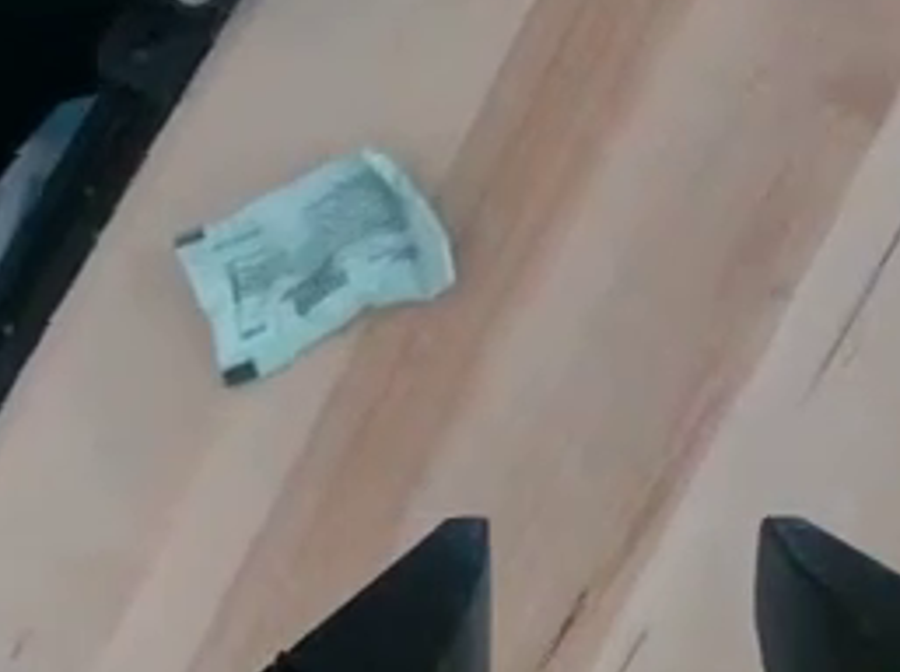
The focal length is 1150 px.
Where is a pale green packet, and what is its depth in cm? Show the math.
Location: (330, 250)
Edges: (204, 312), (429, 207)
Size in pixels = √((429 - 204)² + (312 - 207)²) = 248 px
Real size ≈ 4.9 cm
Distance = focal length × real size / size in pixels = 1150 × 4.9 / 248 = 22.7 cm
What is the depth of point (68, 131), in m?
0.258
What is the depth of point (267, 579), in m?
0.219
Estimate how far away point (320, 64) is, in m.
0.242
